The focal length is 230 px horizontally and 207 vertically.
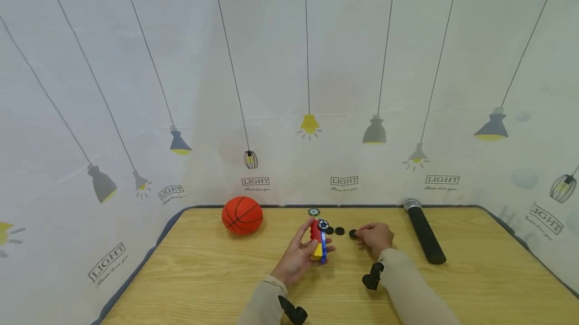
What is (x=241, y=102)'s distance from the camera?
61.8cm

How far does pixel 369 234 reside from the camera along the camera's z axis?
56.1 centimetres

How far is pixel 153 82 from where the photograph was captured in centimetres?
58.6

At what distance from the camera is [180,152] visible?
2.267 feet

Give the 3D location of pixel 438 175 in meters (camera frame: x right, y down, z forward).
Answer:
(0.451, 0.044, 0.685)

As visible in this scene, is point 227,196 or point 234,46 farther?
point 227,196

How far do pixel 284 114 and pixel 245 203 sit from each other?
0.309 metres

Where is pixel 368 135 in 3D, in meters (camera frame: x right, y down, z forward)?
(0.225, -0.085, 0.642)

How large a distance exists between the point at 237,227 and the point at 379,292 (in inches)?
15.16

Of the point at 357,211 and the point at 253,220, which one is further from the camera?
the point at 357,211

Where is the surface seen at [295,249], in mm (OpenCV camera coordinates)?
(15, 215, 504)

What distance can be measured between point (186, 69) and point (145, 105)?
0.154 metres

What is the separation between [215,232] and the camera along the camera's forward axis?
0.701m

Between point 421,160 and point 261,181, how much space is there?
1.618ft

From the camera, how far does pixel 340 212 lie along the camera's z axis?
0.751 m

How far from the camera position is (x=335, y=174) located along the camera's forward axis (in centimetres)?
71.2

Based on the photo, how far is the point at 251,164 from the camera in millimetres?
724

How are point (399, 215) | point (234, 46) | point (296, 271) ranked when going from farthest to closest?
point (399, 215) → point (234, 46) → point (296, 271)

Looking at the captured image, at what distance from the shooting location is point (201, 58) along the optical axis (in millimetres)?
550

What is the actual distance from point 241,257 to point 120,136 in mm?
465

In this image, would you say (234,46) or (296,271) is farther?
(234,46)

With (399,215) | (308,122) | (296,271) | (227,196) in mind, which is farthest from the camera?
(227,196)

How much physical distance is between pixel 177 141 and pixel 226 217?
289mm
